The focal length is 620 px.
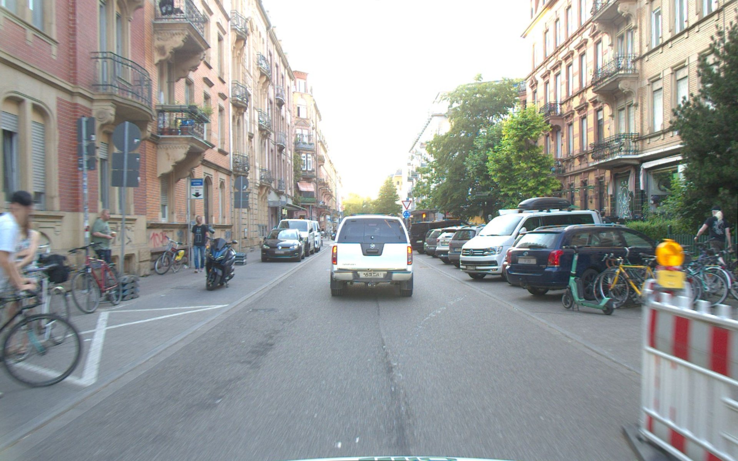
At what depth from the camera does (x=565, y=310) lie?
11461mm

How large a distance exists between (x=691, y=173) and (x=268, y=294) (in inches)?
464

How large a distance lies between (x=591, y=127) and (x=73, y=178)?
2894 centimetres

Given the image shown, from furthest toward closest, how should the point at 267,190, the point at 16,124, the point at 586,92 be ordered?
the point at 267,190
the point at 586,92
the point at 16,124

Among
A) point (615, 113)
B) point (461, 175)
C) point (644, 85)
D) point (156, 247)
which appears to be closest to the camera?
point (156, 247)

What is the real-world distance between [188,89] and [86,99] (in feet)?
34.4

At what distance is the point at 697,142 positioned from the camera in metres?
16.6

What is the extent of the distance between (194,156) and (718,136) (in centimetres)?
1642

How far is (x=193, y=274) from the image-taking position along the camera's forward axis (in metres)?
19.4

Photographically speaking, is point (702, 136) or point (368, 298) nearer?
point (368, 298)

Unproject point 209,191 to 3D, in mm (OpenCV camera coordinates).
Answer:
(-7499, -1515, 28084)

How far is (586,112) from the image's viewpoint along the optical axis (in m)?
36.3

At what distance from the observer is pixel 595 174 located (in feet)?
116

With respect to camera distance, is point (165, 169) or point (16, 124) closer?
point (16, 124)

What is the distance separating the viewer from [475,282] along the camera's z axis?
18.0 m

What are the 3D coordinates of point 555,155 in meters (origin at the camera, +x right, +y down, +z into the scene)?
(12.29, -4.67, 42.31)

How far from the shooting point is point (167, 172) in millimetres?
20077

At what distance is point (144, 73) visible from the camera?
1679cm

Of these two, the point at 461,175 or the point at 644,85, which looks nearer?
the point at 644,85

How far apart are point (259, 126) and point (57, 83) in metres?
26.9

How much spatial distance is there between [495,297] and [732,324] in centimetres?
1081

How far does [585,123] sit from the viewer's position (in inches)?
1457

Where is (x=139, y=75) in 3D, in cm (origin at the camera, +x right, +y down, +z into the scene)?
(-698, -428, 1838)
